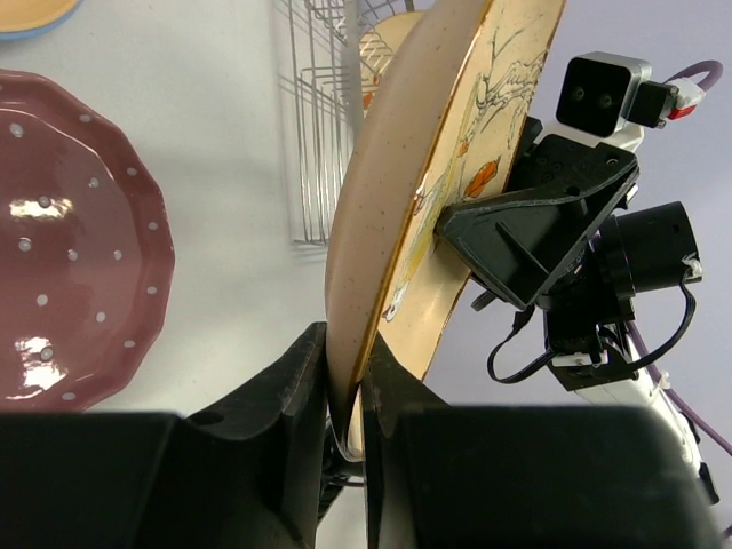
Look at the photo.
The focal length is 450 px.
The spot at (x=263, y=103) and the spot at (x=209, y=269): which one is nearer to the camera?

the spot at (x=209, y=269)

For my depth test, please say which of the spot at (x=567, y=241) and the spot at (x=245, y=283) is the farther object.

the spot at (x=245, y=283)

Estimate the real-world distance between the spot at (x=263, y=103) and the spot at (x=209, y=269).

about 210 mm

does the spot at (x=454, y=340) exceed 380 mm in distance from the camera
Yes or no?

yes

